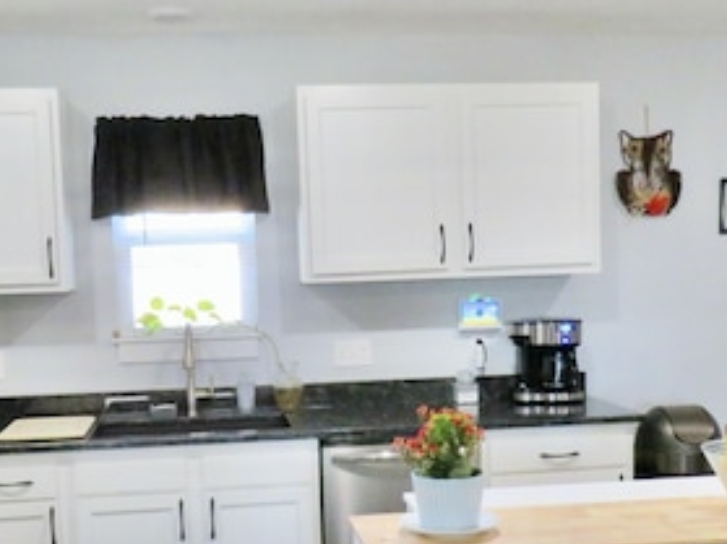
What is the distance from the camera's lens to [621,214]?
4236 mm

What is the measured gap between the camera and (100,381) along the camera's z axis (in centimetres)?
390

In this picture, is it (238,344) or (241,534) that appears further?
(238,344)

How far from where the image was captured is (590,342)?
166 inches

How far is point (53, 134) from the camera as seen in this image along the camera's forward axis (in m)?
3.60

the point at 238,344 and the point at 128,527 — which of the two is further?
the point at 238,344

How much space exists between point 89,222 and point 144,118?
1.60 ft

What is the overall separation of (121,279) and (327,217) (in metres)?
0.92

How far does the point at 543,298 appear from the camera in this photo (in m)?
4.16

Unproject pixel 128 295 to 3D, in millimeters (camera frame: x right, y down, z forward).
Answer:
(-983, 105, 3917)

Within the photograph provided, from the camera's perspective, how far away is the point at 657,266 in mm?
4258

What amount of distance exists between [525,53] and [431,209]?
89 cm

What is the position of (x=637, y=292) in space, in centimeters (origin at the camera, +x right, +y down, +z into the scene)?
(122, 10, 424)

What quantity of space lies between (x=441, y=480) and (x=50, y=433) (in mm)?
1994

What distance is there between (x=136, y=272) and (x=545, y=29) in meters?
2.00

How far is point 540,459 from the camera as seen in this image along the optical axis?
3546 mm

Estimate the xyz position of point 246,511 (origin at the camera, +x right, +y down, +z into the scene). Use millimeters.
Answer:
(-433, 887, 3377)

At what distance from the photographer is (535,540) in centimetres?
197

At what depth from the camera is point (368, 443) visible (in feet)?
11.3

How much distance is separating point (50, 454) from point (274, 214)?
1.36m
